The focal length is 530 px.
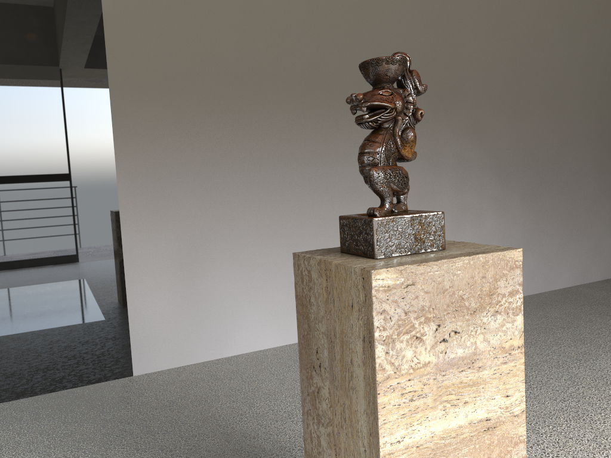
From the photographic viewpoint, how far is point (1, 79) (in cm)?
212

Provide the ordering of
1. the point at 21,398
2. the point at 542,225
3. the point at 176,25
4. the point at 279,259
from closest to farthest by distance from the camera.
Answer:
the point at 21,398 < the point at 176,25 < the point at 279,259 < the point at 542,225

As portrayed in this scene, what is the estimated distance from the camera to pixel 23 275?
86.0 inches

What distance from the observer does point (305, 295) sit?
1.04 metres

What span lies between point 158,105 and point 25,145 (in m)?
0.57

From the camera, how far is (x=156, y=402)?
2.09 metres

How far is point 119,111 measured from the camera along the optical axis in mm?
2320

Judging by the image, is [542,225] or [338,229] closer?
[338,229]

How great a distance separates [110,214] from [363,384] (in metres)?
1.77

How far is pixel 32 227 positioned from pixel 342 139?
154 cm

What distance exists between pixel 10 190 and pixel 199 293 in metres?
0.91

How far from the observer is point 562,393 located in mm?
1962

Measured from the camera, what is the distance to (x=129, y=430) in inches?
73.1

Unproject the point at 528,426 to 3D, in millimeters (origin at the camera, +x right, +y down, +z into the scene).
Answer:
(729, 663, 1727)

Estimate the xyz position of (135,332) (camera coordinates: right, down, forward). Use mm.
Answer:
(-771, 492, 2393)

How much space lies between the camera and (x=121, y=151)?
2.33 metres

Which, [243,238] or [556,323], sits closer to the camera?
[243,238]

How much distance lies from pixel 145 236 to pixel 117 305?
33 cm

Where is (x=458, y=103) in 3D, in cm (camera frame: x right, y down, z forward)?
(92, -72, 316)

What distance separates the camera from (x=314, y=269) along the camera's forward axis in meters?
0.99

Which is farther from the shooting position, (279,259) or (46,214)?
(279,259)

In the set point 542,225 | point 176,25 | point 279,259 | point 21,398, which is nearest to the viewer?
point 21,398

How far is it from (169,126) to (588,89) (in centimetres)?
292
